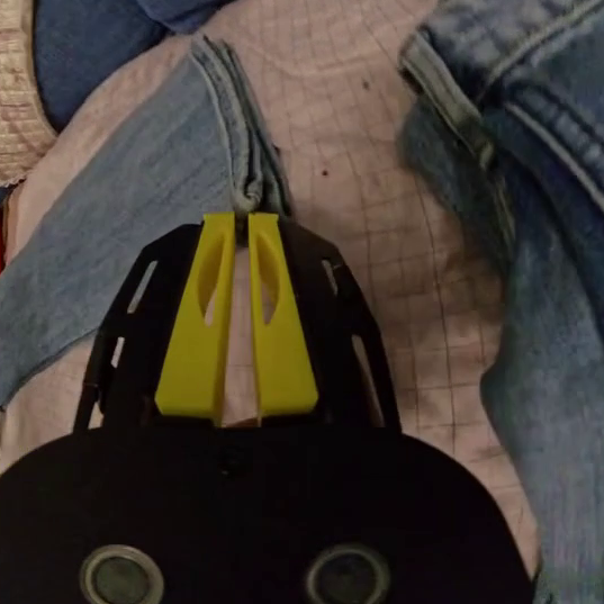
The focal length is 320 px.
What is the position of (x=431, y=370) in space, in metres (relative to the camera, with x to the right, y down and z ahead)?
(0.067, 0.038, 0.161)

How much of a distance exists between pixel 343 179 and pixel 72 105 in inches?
22.20

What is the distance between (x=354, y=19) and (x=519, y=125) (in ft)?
0.767

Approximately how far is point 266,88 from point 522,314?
260 millimetres

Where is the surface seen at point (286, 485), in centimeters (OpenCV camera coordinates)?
(-0.2, 3.2, 5.1)

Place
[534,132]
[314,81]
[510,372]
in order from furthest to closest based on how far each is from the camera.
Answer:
1. [314,81]
2. [510,372]
3. [534,132]

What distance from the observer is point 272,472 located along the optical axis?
52mm

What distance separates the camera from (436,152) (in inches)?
5.53

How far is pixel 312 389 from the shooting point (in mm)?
71

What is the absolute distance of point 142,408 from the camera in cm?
6.2

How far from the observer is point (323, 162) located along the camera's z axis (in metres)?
0.203

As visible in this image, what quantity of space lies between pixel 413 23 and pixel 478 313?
0.215 meters

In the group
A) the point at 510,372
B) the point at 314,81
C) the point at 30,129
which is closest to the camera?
the point at 510,372

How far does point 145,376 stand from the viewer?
0.217 feet

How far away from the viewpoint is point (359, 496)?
0.168 feet

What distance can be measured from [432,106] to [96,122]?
0.525 meters

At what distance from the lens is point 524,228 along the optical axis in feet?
0.260

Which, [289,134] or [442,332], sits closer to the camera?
[442,332]

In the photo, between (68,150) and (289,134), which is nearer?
(289,134)

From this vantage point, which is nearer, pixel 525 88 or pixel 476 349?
pixel 525 88

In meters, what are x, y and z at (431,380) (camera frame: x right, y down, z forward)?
(0.067, 0.043, 0.161)

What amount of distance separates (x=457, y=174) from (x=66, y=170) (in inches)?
23.35

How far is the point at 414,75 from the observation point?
0.118m
